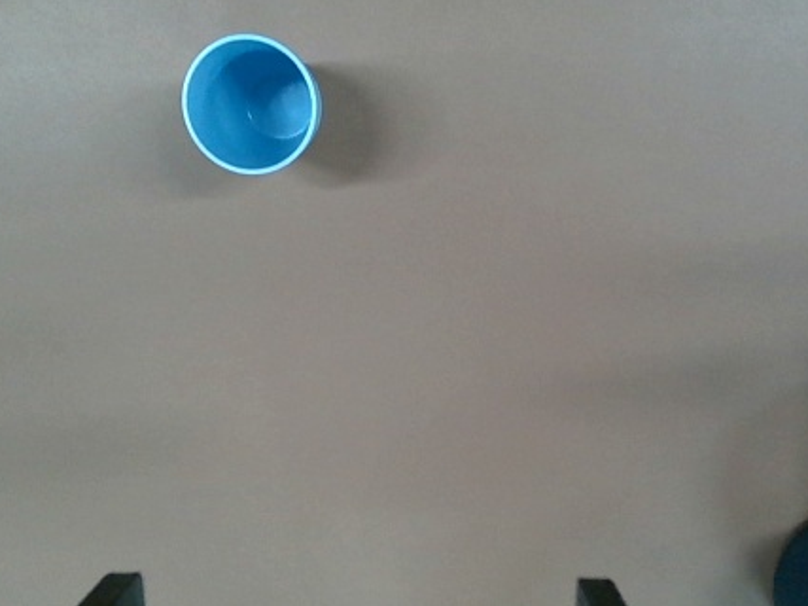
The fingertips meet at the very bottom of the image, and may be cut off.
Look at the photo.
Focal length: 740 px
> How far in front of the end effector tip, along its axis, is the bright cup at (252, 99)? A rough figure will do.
383 millimetres
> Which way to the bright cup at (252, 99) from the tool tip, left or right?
Left
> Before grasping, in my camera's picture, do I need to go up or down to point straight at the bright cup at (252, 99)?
Up
